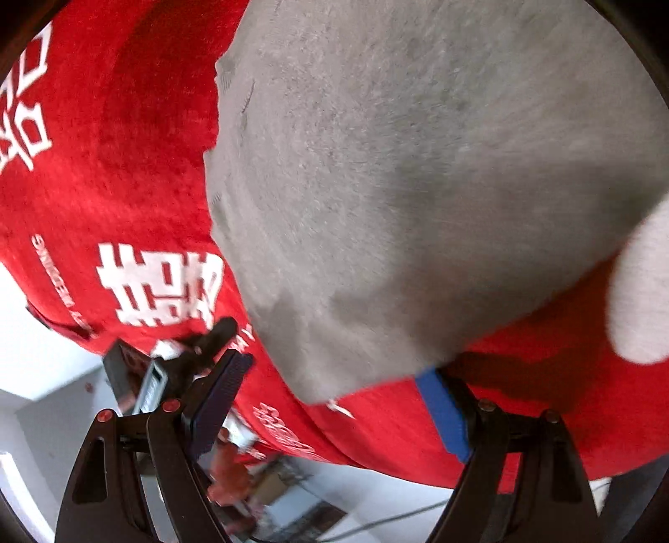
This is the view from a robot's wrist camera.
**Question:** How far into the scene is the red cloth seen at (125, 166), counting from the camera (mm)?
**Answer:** 203 millimetres

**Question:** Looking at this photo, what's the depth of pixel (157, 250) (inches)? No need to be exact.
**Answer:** 14 inches

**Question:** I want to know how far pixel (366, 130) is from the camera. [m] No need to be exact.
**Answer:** 0.08 metres

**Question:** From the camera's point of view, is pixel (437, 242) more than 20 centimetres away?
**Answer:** Nope

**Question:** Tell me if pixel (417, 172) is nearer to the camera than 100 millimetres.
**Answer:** Yep

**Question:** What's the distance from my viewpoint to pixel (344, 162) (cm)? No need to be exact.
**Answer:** 9 centimetres

